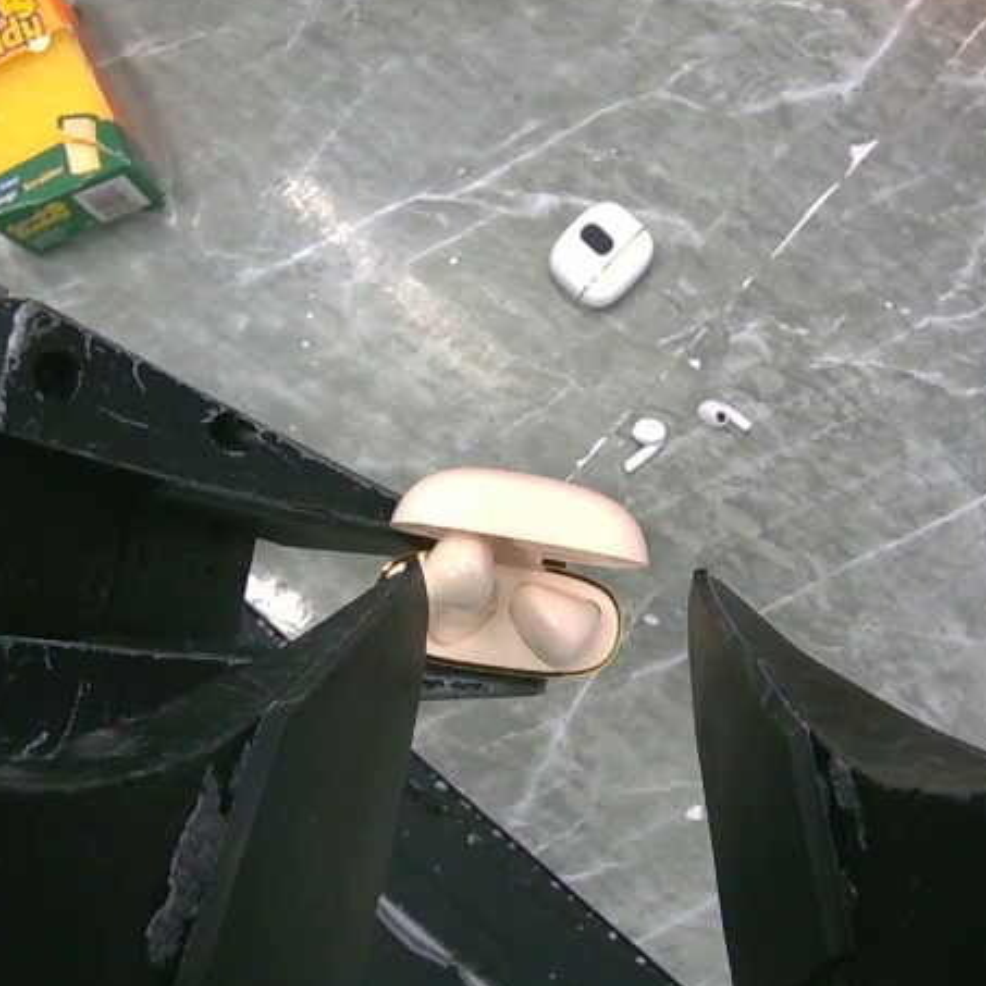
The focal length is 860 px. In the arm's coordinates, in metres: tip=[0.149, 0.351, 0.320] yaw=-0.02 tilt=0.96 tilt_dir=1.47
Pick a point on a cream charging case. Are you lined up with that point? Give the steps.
Cream charging case: pixel (545, 525)
Where the gripper would land if it went straight down: (541, 586)
Offset right in the image ≈ 0.001 m
Offset up in the image ≈ 0.012 m
Image right, in the arm's axes = (cos(yaw), sin(yaw)) = (cos(-0.02), sin(-0.02)) = (1.000, -0.020)
Image up, in the arm's axes = (-sin(yaw), cos(yaw)) = (0.020, 1.000)
Move = offset right × image right + offset up × image up = 0.001 × (1.000, -0.020) + 0.012 × (0.020, 1.000) = (0.001, 0.012) m
Goal = tip + move = (0.149, 0.351) + (0.001, 0.012) = (0.150, 0.363) m
Distance to move = √(0.001² + 0.012²) = 0.012 m
Lined up (within 0.02 m)? 0.012 < 0.02, so yes
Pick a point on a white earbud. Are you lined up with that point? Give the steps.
White earbud: pixel (649, 432)
Where the gripper would land if it went straight down: (541, 586)
Offset right in the image ≈ 0.074 m
Offset up in the image ≈ 0.071 m
Image right, in the arm's axes = (cos(yaw), sin(yaw)) = (cos(-0.02), sin(-0.02)) = (1.000, -0.020)
Image up, in the arm's axes = (-sin(yaw), cos(yaw)) = (0.020, 1.000)
Move = offset right × image right + offset up × image up = 0.074 × (1.000, -0.020) + 0.071 × (0.020, 1.000) = (0.075, 0.070) m
Goal = tip + move = (0.149, 0.351) + (0.075, 0.070) = (0.224, 0.421) m
Distance to move = √(0.075² + 0.070²) = 0.103 m
Lined up (within 0.02 m)? 0.103 ≥ 0.02, so no
